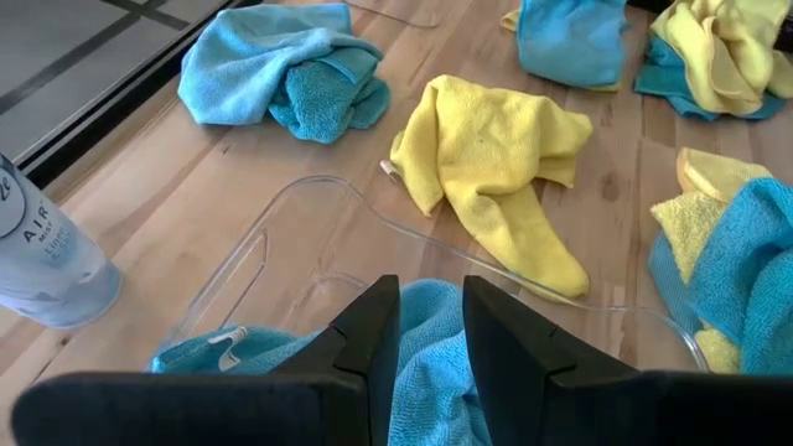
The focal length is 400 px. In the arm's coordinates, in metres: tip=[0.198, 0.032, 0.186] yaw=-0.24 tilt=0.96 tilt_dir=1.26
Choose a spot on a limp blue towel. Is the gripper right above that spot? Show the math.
Limp blue towel: at (436, 409)
Where the gripper would land: (387, 421)
Offset right in the picture: about 0.025 m
Offset up in the picture: about -0.001 m
Picture right, in the arm's axes = (cos(yaw), sin(yaw)) = (cos(-0.24), sin(-0.24)) = (0.971, -0.238)
Picture up, in the arm's axes = (-sin(yaw), cos(yaw)) = (0.238, 0.971)
Move = offset right * picture right + offset up * picture up = 0.025 * (0.971, -0.238) + (-0.001) * (0.238, 0.971) = (0.024, -0.007) m
Target = tip + move = (0.198, 0.032) + (0.024, -0.007) = (0.222, 0.025) m
Length of the move = sqrt(0.024^2 + (-0.007)^2) = 0.025 m
Lined up (within 0.02 m)? 0.025 >= 0.02, so no
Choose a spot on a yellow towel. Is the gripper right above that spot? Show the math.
Yellow towel: at (488, 138)
Where the gripper would land: (387, 421)
Offset right in the picture: about 0.088 m
Offset up in the picture: about 0.241 m
Picture right, in the arm's axes = (cos(yaw), sin(yaw)) = (cos(-0.24), sin(-0.24)) = (0.971, -0.238)
Picture up, in the arm's axes = (-sin(yaw), cos(yaw)) = (0.238, 0.971)
Move = offset right * picture right + offset up * picture up = 0.088 * (0.971, -0.238) + 0.241 * (0.238, 0.971) = (0.143, 0.213) m
Target = tip + move = (0.198, 0.032) + (0.143, 0.213) = (0.341, 0.245) m
Length of the move = sqrt(0.143^2 + 0.213^2) = 0.257 m
Lined up (within 0.02 m)? 0.257 >= 0.02, so no
